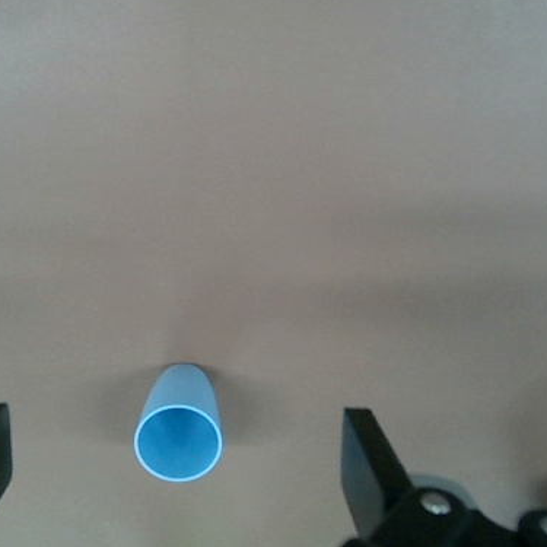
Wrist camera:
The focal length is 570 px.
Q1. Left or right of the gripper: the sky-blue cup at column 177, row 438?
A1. Relative to the end effector, the sky-blue cup at column 177, row 438 falls on the left.

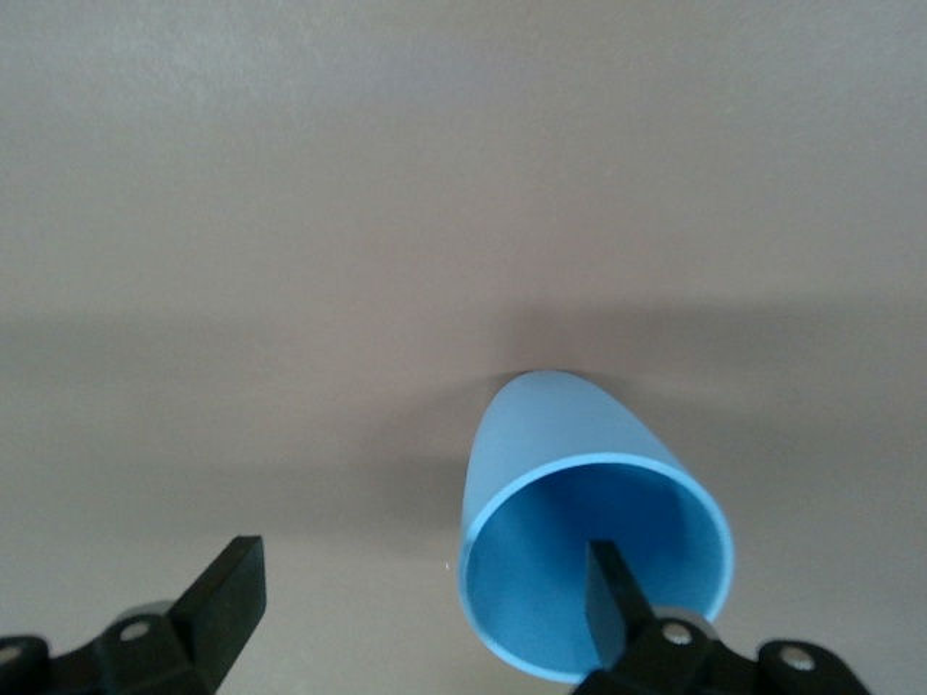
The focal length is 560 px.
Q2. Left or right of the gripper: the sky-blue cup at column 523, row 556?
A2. Relative to the end effector, the sky-blue cup at column 523, row 556 falls on the right.

